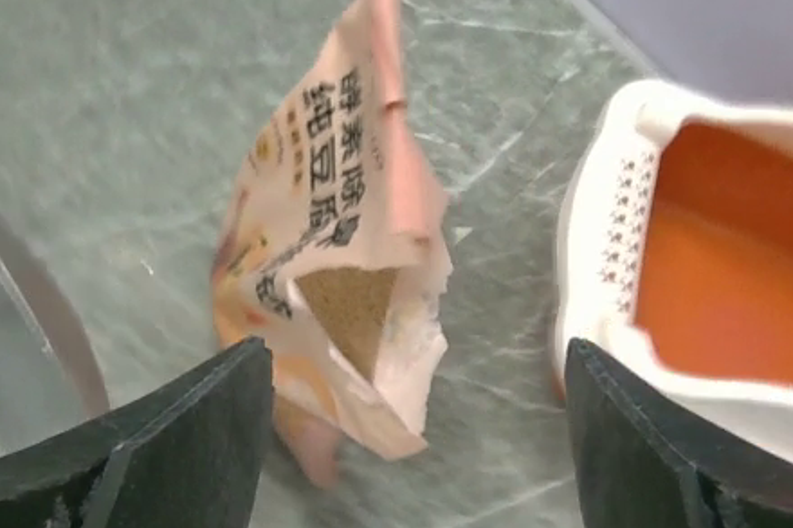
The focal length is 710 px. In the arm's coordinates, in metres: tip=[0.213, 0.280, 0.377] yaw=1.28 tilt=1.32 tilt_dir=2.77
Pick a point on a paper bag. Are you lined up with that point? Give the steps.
Paper bag: pixel (330, 269)
Going straight down, the gripper lands at: (282, 514)
Gap right in the picture ≈ -0.001 m
Gap up in the picture ≈ 0.093 m
Picture right, in the arm's axes = (cos(yaw), sin(yaw)) = (cos(1.28), sin(1.28)) = (0.287, 0.958)
Picture up, in the arm's axes = (-sin(yaw), cos(yaw)) = (-0.958, 0.287)
Move = gap right × picture right + gap up × picture up = -0.001 × (0.287, 0.958) + 0.093 × (-0.958, 0.287) = (-0.089, 0.026) m
Goal = tip + move = (0.213, 0.280) + (-0.089, 0.026) = (0.124, 0.306) m
Distance to move = √((-0.089)² + 0.026²) = 0.093 m
Lined up (within 0.02 m)? 0.093 ≥ 0.02, so no
